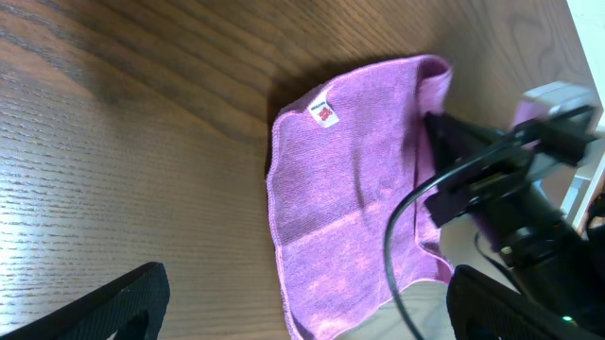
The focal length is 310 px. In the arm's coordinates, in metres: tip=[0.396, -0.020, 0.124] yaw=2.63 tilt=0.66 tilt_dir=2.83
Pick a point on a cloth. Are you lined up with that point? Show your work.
Cloth: at (352, 160)
Where the gripper would land, going straight down: (175, 166)
Offset right in the image ~ 0.153 m
Offset up in the image ~ -0.021 m
Image right, in the arm's axes = (cos(yaw), sin(yaw)) = (cos(2.63), sin(2.63)) = (-0.872, 0.490)
Image up, in the arm's axes = (-sin(yaw), cos(yaw)) = (-0.490, -0.872)
Move = offset right * image right + offset up * image up = 0.153 * (-0.872, 0.490) + (-0.021) * (-0.490, -0.872) = (-0.123, 0.093) m
New position = tip + move = (0.396, -0.020) + (-0.123, 0.093) = (0.273, 0.073) m
Length of the move = sqrt((-0.123)**2 + 0.093**2) = 0.154 m
Lined up (within 0.02 m)? 0.154 >= 0.02, so no
